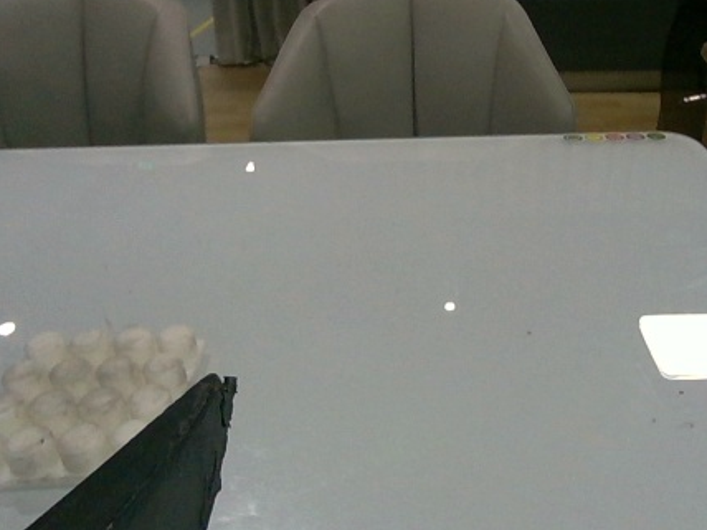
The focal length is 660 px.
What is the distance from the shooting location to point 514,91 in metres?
0.906

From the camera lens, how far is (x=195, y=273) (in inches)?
24.89

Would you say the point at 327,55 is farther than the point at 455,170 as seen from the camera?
Yes

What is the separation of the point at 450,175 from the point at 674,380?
1.280 ft

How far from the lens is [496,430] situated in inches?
17.34

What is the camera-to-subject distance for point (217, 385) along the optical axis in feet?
0.331

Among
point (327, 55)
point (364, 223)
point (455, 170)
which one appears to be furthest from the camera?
point (327, 55)

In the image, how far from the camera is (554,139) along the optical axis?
2.781 feet

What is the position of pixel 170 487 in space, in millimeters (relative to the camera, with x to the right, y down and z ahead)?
(-22, 28, 85)

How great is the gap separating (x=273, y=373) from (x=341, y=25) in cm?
61.6

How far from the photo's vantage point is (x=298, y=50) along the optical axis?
93.0 cm

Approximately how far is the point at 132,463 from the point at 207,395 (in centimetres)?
1.6

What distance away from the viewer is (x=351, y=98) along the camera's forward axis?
96.2 cm

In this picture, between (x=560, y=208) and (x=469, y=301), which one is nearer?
(x=469, y=301)

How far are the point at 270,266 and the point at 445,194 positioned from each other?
22.7cm

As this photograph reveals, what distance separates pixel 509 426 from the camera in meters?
0.441

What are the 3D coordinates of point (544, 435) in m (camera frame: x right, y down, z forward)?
(0.127, 0.113, 0.433)

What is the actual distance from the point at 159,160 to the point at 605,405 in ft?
2.104

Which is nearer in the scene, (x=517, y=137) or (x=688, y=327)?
(x=688, y=327)

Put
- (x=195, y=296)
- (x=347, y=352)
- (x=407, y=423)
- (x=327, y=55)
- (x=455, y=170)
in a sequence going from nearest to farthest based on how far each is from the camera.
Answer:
1. (x=407, y=423)
2. (x=347, y=352)
3. (x=195, y=296)
4. (x=455, y=170)
5. (x=327, y=55)

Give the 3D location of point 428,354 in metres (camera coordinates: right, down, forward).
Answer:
(0.059, 0.069, 0.511)

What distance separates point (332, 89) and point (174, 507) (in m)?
0.922

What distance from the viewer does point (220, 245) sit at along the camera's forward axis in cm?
67.5
